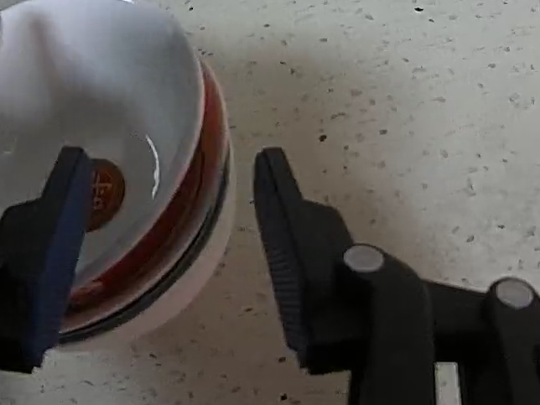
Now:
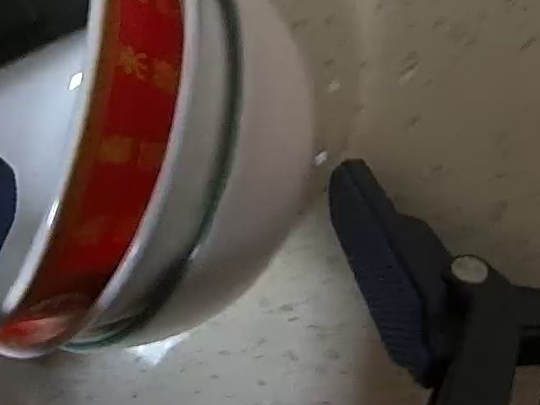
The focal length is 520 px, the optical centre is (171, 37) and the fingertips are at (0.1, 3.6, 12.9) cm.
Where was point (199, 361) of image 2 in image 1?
[60, 386]
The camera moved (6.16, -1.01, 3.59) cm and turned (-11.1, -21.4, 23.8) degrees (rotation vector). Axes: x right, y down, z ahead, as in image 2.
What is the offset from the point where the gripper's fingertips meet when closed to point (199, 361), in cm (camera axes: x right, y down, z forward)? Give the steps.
In image 1: (60, 386)
Lens distortion: noticeable, but triangulation still works here
Without the rotation = (60, 386) rotated by (11.1, 21.4, -23.8) degrees = (374, 242)
Disparity in x = 374 − 199 = 175 px
Pixels from centre = 374 − 171 = 203 px
Depth = (focal length × move right − pixels from centre × move ahead) ÷ disparity = (520 × 6.16 − 203 × 3.59) ÷ 175 = (3203.2 − 728.77) ÷ 175 = 2474.43 ÷ 175 = 14.1 cm
Right of the camera ≈ 0.9 cm
Down from the camera ≈ 10.3 cm
From the fingertips = (right, down, depth) − fingertips = (0.9, 10.3, 14.1) − (0.1, 3.6, 12.9) = (0.8, 6.7, 1.2) cm
Would closing now pinch that exact spot? no
